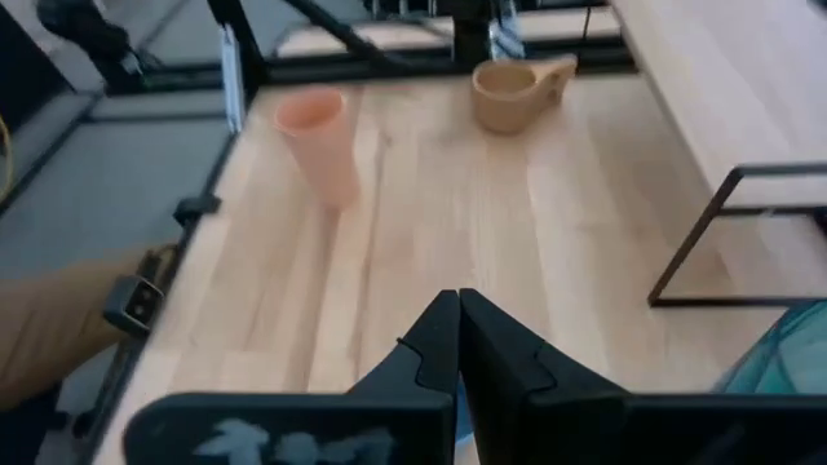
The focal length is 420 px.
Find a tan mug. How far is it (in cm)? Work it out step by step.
Pixel: (518, 88)
Endpoints: (523, 61), (527, 126)
Apparent size = √((527 - 523)² + (126 - 61)²) = 65 px
Physical size ≈ 8.6 cm
Depth = focal length · physical size / apparent size = 420 · 8.6 / 65 = 55.6 cm
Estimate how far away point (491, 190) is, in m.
0.52
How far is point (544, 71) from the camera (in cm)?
55.5
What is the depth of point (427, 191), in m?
0.53
